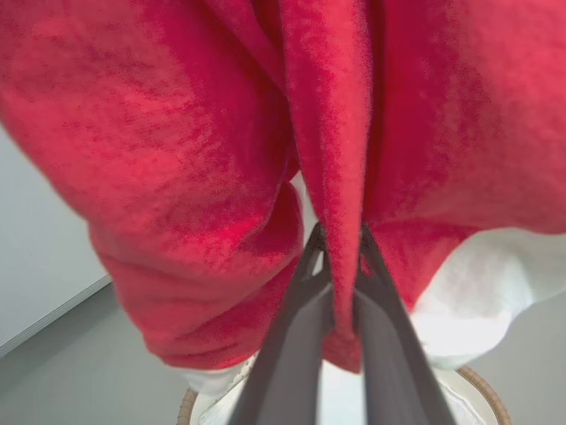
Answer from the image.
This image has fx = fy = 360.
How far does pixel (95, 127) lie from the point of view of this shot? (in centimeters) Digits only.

7.4

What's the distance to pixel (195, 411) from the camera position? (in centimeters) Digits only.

38.1

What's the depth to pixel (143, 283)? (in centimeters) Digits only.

10.4

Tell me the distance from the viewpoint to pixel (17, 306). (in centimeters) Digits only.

51.1

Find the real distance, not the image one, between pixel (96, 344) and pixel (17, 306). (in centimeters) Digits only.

13.3

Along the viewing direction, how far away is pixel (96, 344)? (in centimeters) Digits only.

59.5

